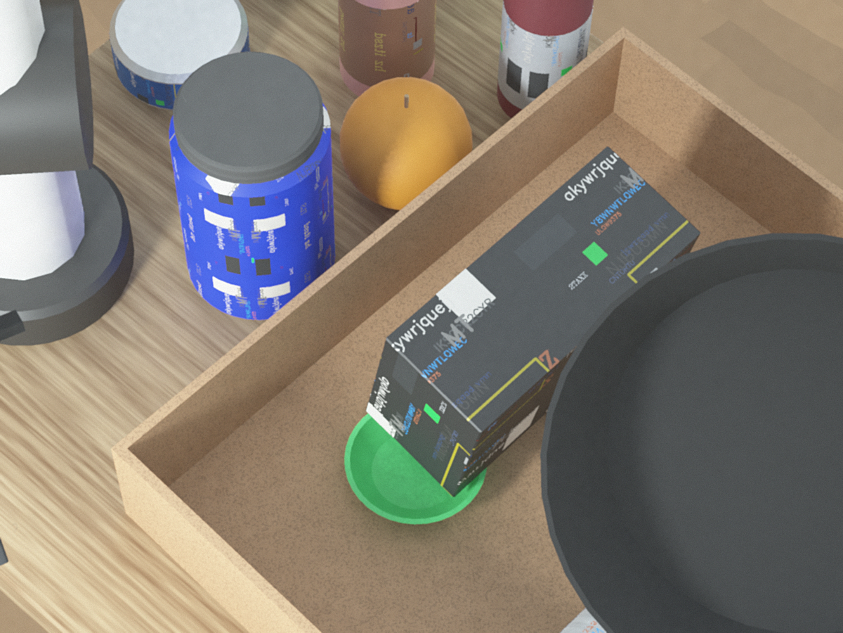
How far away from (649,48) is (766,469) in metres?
0.320

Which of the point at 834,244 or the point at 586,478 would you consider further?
the point at 586,478

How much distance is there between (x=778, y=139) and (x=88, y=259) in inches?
53.15

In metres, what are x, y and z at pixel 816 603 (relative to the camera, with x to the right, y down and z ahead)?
(0.195, 0.141, 1.069)

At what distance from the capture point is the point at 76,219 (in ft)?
4.030

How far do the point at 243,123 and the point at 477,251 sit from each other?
0.196 m

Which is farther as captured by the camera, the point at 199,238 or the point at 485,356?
the point at 199,238

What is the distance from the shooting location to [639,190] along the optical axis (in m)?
1.158

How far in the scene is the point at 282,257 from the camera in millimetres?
1205

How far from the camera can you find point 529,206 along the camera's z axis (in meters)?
1.303

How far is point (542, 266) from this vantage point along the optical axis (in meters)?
1.133

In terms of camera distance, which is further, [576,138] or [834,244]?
[576,138]

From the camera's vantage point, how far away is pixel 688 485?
1.068 metres

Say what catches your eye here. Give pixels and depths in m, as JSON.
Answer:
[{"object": "can", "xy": [172, 43], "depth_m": 1.324}, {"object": "box", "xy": [520, 319], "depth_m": 1.119}]

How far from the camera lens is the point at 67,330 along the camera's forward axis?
1.244m

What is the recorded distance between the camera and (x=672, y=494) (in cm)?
107.1

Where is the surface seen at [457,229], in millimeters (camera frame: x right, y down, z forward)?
(21, -51, 1276)

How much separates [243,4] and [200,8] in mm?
53
